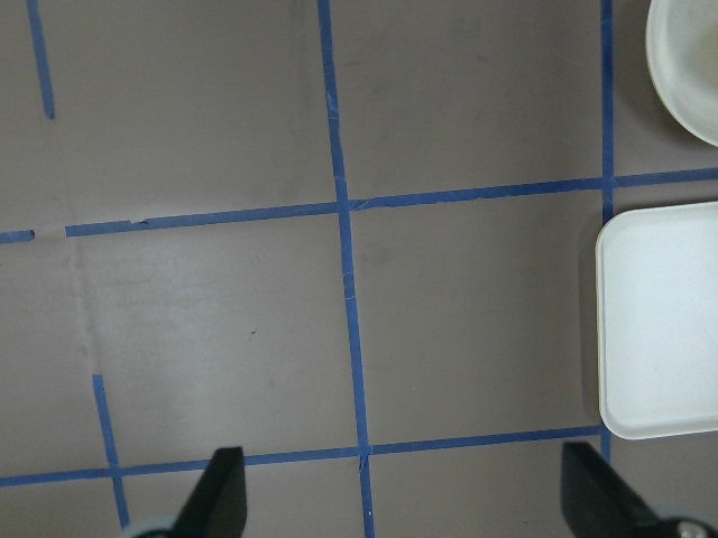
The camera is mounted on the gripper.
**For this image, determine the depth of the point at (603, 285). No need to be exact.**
48 cm

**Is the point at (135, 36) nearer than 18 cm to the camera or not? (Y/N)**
N

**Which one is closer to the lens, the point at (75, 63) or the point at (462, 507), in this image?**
the point at (75, 63)

